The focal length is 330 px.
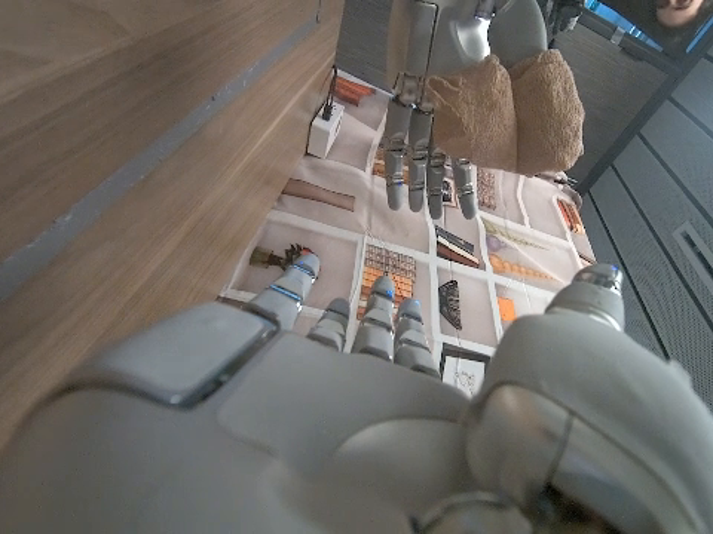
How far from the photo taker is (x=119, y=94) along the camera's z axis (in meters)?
0.239

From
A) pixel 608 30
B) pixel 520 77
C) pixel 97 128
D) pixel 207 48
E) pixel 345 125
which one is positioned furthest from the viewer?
pixel 608 30

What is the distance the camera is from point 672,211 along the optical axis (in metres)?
1.419

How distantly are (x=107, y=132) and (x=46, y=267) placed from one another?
0.084 metres

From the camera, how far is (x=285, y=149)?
655 mm

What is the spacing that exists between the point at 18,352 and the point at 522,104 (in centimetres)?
37.3

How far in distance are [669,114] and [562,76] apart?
2283 mm

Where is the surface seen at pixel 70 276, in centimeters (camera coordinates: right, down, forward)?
(-18.3, 0.7, 24.6)

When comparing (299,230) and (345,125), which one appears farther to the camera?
(345,125)

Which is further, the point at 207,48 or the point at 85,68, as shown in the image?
the point at 207,48

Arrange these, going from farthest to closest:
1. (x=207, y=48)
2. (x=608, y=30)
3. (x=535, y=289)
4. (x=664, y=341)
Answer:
(x=608, y=30) > (x=664, y=341) > (x=535, y=289) > (x=207, y=48)

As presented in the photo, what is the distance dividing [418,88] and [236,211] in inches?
12.53

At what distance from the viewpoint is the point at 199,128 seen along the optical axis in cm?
34.3

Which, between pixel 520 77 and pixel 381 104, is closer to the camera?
pixel 520 77

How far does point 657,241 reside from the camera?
4.681 feet

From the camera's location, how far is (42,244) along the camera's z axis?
0.717 feet

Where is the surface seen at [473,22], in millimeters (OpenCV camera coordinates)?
(97, -185, 265)

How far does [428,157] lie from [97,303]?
0.294m

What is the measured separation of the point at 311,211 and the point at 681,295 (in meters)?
1.575

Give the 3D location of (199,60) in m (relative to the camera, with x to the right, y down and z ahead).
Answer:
(-0.129, -0.162, 0.310)

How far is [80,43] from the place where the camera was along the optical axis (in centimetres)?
20.3

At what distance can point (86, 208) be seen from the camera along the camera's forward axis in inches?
9.47

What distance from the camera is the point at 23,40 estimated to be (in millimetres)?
176
